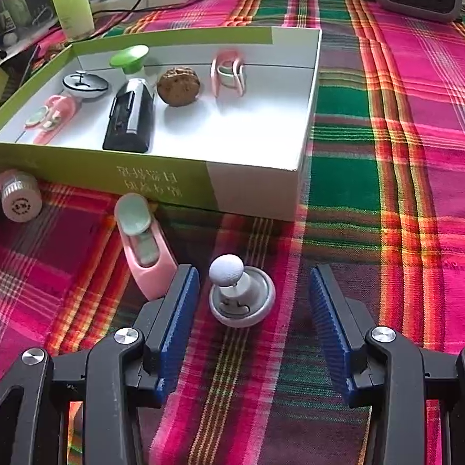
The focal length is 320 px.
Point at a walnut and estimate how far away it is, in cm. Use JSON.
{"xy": [179, 86], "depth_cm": 20.4}
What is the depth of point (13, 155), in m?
0.171
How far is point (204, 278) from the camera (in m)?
0.138
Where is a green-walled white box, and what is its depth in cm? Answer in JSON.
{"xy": [231, 152], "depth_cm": 18.5}
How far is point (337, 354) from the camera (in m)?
0.076
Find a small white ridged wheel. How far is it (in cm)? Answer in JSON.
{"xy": [21, 194], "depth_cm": 15.6}
